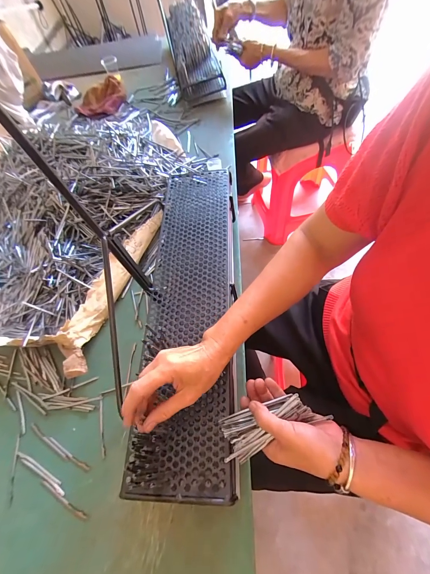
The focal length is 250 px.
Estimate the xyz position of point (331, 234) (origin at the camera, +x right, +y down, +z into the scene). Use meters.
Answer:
(0.156, -0.069, 0.335)

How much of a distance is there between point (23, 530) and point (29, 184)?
2.475 feet

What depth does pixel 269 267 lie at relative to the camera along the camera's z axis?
369mm

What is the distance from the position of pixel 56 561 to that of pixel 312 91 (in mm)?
1242

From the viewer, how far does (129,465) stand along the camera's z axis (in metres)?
0.309

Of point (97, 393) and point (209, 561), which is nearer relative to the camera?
point (209, 561)

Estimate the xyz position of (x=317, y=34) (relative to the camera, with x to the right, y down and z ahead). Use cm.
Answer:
(29.5, -71.8, 73.0)

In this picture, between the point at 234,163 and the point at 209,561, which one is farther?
the point at 234,163

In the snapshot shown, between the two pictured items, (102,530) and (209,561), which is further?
(102,530)

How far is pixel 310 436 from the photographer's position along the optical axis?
273 millimetres

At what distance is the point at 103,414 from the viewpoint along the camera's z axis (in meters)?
0.458

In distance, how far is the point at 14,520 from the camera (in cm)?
40.5

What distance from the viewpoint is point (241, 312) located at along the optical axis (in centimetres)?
34.4

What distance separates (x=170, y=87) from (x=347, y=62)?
67.2 centimetres

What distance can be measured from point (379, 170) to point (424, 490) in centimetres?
31.2

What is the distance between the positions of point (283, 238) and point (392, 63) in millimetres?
710

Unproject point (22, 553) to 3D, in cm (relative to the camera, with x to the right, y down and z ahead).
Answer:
(-28.7, 39.8, 38.4)

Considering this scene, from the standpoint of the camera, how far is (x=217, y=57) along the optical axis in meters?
0.932

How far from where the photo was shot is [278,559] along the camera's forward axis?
0.756 m

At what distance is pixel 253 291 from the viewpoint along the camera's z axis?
1.177 feet

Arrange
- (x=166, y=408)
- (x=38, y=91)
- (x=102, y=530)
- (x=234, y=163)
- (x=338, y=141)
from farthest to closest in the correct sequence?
(x=38, y=91) > (x=338, y=141) > (x=234, y=163) > (x=102, y=530) > (x=166, y=408)

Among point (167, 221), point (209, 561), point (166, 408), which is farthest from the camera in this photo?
point (167, 221)

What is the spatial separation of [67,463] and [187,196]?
2.029 ft
